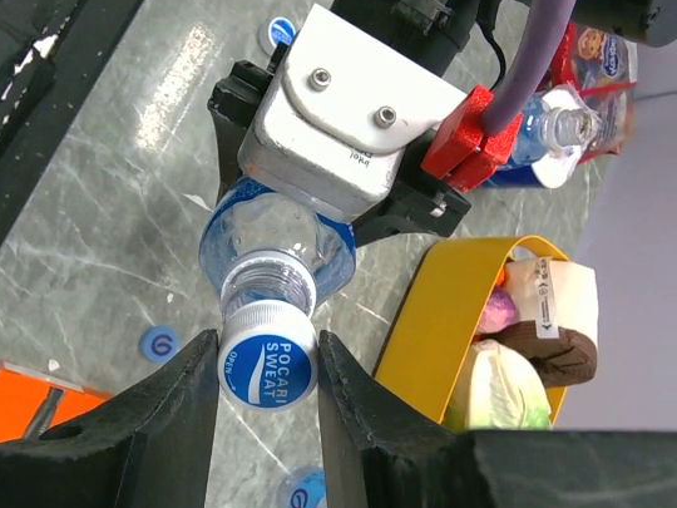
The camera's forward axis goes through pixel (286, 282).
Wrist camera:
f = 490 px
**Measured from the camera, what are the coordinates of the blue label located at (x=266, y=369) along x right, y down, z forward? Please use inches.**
(-0.2, 0.9, 5.3)

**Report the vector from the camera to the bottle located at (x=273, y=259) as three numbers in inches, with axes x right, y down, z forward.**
(-0.1, -0.3, 6.4)

